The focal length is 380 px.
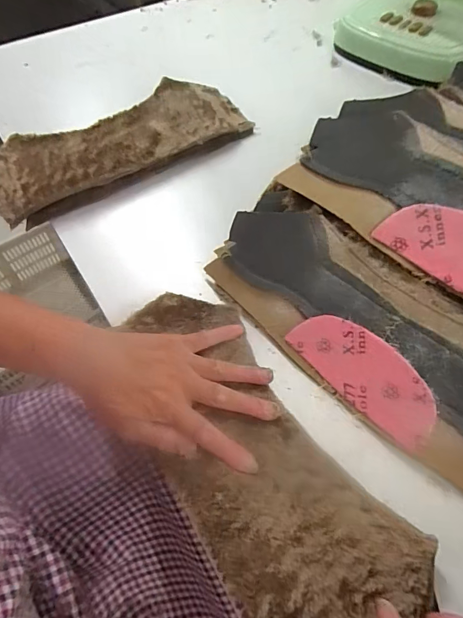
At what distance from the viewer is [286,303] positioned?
0.374 m

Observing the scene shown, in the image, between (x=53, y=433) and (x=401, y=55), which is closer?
(x=53, y=433)

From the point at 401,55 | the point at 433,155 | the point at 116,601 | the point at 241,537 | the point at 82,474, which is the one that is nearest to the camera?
the point at 241,537

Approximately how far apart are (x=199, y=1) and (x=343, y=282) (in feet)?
2.661

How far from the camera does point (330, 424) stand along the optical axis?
346mm

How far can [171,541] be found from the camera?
418 mm

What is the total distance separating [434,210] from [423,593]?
283mm

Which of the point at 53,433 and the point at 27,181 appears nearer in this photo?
the point at 53,433

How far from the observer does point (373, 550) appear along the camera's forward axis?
28.2cm

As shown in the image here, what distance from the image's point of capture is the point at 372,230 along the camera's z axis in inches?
13.74

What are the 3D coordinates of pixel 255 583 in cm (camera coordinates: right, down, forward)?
(1.6, 18.4, 27.0)

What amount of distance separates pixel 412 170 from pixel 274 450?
0.272 meters

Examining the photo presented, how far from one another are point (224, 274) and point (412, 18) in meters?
0.605

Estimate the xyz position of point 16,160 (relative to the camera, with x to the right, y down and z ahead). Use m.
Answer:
(-0.274, -0.190, 0.466)

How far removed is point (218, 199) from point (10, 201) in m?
0.261

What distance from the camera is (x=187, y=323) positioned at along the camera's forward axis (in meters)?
0.376

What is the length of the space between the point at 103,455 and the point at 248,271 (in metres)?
0.239

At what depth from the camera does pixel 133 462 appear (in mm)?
404

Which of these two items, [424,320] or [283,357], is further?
[283,357]

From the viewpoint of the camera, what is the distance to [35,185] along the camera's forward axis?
0.450 metres

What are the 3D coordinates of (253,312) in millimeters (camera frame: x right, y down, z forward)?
(21, 3, 391)

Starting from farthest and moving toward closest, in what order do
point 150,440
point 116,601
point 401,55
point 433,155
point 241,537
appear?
point 401,55 → point 116,601 → point 433,155 → point 150,440 → point 241,537

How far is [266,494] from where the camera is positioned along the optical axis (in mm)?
298
